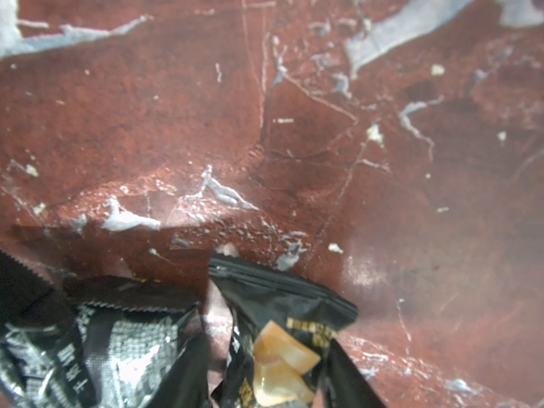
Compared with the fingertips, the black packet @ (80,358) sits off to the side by 7.0 cm left.
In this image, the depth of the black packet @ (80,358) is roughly 9.2 cm.
